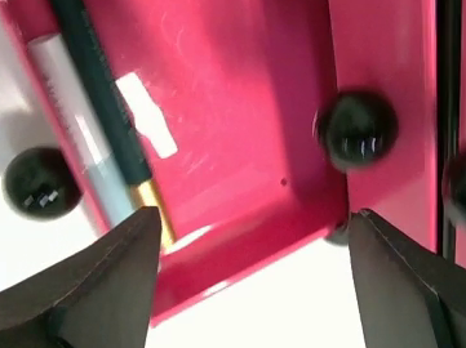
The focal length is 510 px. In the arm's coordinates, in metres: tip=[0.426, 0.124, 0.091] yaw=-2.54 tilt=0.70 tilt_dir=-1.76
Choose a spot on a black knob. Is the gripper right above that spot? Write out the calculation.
Black knob: pixel (355, 130)
Where the gripper would land: (137, 118)
Gap right in the image: about 0.048 m
Gap up in the image: about 0.014 m, after correcting for the viewing angle (in raw pixels, the point is below the landing spot)
Image right, in the arm's axes = (cos(yaw), sin(yaw)) = (cos(-2.54), sin(-2.54)) = (-0.824, -0.566)
Image up, in the arm's axes = (-sin(yaw), cos(yaw)) = (0.566, -0.824)
Move = gap right * image right + gap up * image up = 0.048 * (-0.824, -0.566) + 0.014 * (0.566, -0.824) = (-0.032, -0.039) m
New position = tip + move = (0.426, 0.124) + (-0.032, -0.039) = (0.394, 0.085) m
Length of the move = sqrt((-0.032)^2 + (-0.039)^2) = 0.050 m
Lined up (within 0.02 m)? 0.050 >= 0.02, so no
